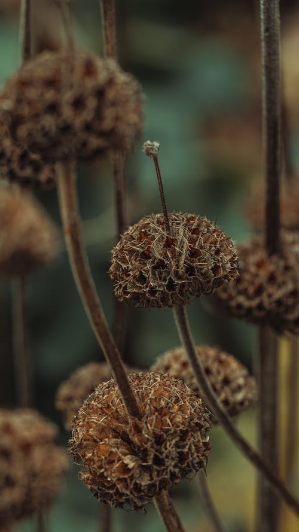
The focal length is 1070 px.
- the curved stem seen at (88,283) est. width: 0.2 inches
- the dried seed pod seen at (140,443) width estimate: 1.6 inches
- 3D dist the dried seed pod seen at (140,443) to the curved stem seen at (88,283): 1.9 inches
